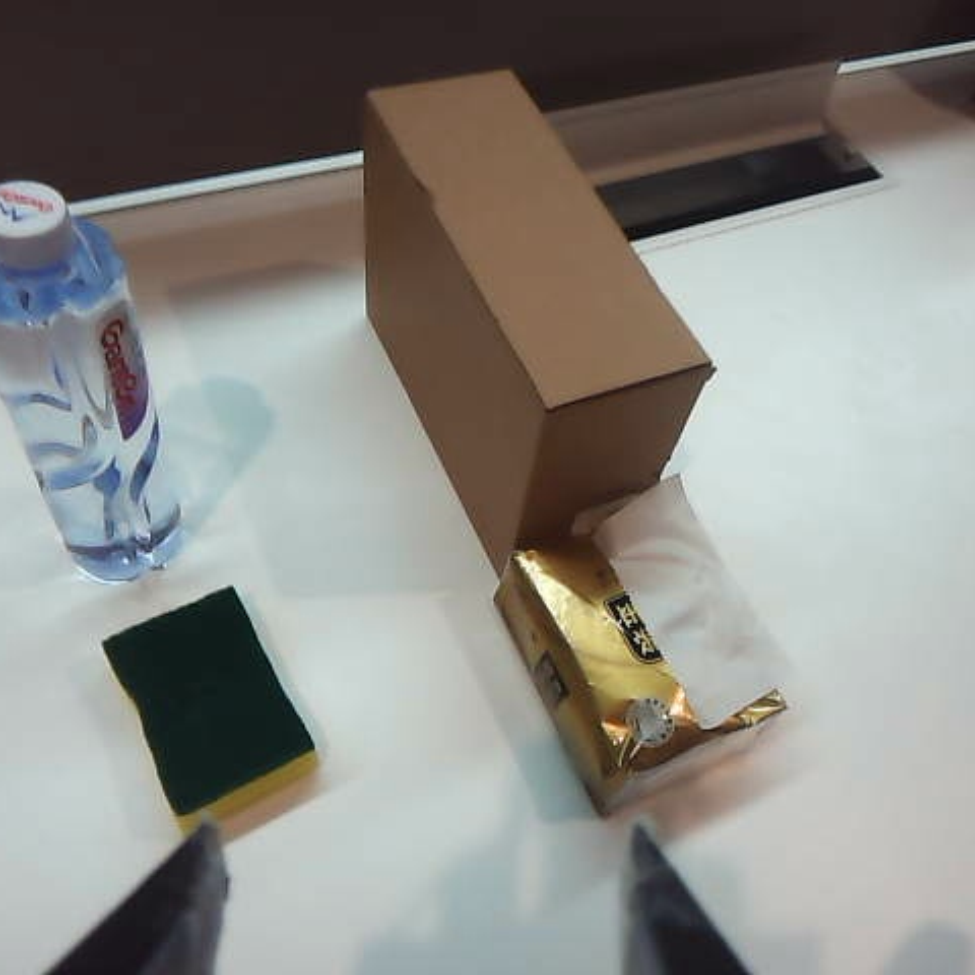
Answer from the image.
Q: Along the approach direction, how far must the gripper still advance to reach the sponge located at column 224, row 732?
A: Roughly 0.270 metres ahead of the tips.
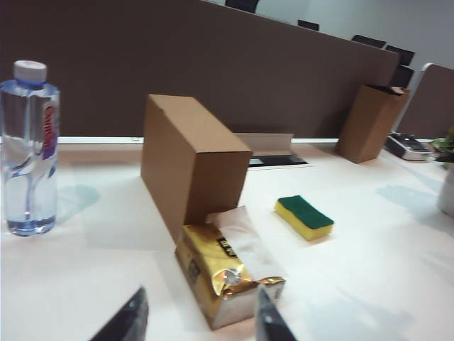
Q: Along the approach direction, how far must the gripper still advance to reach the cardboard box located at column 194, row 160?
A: Roughly 0.315 metres ahead of the tips.
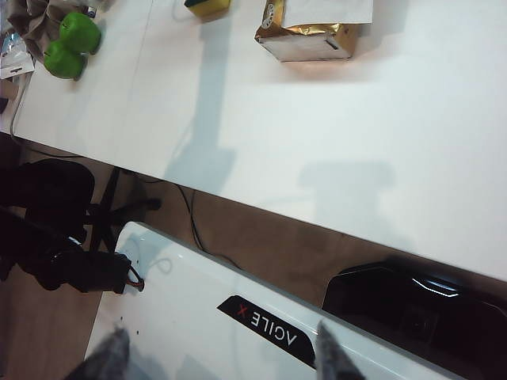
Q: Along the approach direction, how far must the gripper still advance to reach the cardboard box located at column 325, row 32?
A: Roughly 0.308 metres ahead of the tips.
